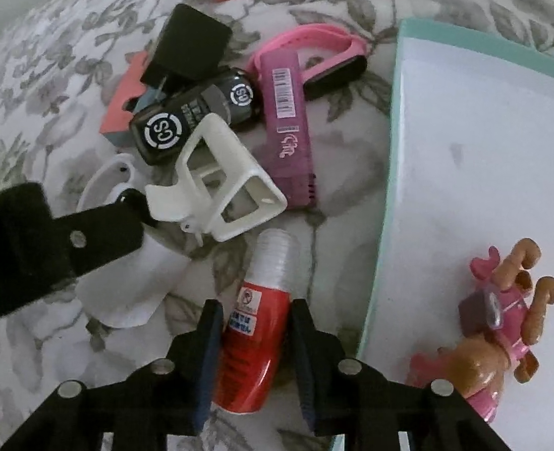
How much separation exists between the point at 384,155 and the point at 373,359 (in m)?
0.094

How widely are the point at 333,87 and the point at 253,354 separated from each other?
138mm

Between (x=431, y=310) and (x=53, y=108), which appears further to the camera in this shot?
(x=53, y=108)

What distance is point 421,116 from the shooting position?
142 millimetres

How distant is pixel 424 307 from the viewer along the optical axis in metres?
0.119

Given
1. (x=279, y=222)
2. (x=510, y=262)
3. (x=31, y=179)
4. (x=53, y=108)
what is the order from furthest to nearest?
1. (x=53, y=108)
2. (x=31, y=179)
3. (x=279, y=222)
4. (x=510, y=262)

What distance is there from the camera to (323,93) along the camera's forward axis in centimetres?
15.8

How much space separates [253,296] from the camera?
4.42 inches

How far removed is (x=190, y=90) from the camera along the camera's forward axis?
14.1 centimetres

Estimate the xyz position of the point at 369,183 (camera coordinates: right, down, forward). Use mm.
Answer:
(44, -20, 141)

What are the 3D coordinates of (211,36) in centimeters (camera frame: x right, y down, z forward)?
(-3.7, -11.5, 16.1)

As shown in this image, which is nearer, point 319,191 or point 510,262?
point 510,262

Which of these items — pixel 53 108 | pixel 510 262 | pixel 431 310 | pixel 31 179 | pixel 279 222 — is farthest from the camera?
pixel 53 108

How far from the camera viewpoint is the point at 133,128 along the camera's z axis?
0.143 m

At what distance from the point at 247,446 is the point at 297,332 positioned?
2.80 inches

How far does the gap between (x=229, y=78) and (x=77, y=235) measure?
10.9 cm

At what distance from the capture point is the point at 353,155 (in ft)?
0.481

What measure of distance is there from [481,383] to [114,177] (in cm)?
19.3

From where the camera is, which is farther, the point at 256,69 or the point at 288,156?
the point at 256,69

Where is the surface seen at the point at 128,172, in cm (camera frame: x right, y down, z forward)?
(-8.0, -2.9, 15.3)

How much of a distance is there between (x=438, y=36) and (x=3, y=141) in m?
0.402

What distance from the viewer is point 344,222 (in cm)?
13.9

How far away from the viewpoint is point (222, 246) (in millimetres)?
148
